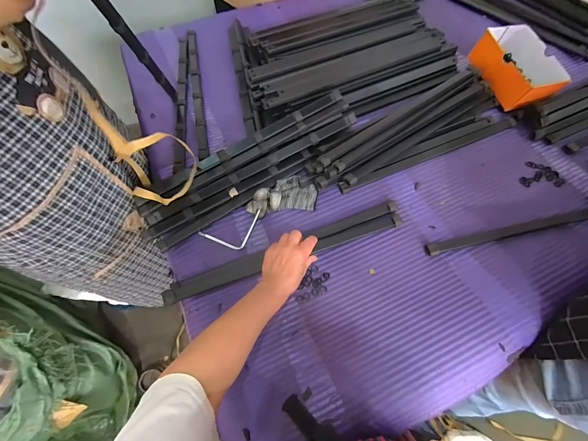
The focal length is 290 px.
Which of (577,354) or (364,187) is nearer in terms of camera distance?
(577,354)

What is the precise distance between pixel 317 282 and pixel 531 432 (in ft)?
4.06

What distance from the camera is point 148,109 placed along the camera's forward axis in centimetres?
69.6

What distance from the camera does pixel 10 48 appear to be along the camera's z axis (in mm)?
367

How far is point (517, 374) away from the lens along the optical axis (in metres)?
0.52

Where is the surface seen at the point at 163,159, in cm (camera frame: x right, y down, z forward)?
(-27.8, -12.9, 62.2)

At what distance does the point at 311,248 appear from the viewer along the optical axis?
483mm

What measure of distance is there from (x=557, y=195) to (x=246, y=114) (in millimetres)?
682

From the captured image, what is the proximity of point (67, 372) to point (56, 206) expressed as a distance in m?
0.71

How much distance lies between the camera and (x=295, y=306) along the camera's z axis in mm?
498

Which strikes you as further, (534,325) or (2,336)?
(2,336)

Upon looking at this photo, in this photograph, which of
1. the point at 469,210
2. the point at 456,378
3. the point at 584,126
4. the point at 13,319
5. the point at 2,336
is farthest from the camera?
the point at 13,319

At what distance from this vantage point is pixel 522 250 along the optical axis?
519 millimetres

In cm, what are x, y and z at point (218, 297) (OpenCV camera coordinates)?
(-13.4, 14.0, 50.9)

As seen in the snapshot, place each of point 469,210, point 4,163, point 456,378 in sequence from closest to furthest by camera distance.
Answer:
point 4,163 < point 456,378 < point 469,210

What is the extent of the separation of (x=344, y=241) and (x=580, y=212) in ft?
1.54

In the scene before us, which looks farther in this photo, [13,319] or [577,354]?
[13,319]

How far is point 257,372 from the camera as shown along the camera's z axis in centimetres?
44.2

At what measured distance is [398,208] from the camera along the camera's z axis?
1.901 feet

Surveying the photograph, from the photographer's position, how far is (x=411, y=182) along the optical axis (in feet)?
1.98

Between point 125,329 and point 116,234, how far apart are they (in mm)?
975

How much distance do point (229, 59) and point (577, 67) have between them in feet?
3.02

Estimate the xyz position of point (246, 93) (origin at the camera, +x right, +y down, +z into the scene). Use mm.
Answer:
(-112, -298, 691)
